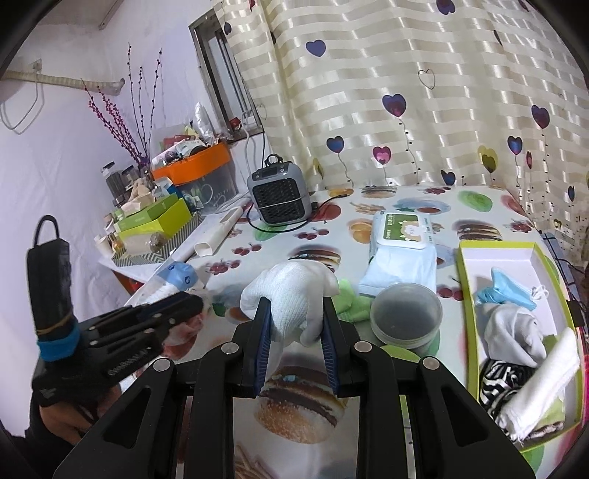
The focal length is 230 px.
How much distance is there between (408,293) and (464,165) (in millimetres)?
493

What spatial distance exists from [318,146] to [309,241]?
0.300m

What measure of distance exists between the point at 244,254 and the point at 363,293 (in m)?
0.260

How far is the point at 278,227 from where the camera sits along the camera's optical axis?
0.510 metres

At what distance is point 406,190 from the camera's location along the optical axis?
494 mm

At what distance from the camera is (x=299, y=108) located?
1.719 feet

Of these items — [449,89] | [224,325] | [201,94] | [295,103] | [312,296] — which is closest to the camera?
[312,296]

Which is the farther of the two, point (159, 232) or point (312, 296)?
point (159, 232)

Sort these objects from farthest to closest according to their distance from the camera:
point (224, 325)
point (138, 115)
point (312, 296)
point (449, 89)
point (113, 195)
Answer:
1. point (113, 195)
2. point (138, 115)
3. point (449, 89)
4. point (224, 325)
5. point (312, 296)

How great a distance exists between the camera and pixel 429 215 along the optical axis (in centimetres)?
38.8

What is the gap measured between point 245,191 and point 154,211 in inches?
14.36

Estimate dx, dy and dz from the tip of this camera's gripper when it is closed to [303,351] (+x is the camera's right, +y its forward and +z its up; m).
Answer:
(0.011, 0.112, -0.083)

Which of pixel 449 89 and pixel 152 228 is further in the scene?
pixel 152 228

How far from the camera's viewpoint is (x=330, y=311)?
102 mm

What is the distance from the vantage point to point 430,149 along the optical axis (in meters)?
0.467

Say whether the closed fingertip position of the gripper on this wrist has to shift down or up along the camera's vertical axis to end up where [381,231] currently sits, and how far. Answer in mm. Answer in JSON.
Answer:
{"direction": "up", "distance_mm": 57}

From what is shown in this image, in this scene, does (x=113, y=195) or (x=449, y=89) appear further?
(x=113, y=195)

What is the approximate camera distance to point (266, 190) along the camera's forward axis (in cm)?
44.6

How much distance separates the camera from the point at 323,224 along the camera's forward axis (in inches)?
18.38

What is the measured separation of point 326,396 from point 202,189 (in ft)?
2.312

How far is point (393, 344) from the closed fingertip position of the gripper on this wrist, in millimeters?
97

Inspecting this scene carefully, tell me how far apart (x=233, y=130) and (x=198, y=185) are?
0.778 ft

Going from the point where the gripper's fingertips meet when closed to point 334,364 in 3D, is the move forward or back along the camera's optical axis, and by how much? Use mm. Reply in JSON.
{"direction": "back", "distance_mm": 54}

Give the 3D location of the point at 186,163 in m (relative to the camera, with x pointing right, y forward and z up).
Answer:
(-0.333, 0.617, 0.260)

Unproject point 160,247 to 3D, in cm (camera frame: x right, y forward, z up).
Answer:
(-36.9, 55.6, -0.1)

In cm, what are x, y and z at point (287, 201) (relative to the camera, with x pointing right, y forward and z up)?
(-1.1, 45.8, 9.3)

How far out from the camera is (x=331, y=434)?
0.503 feet
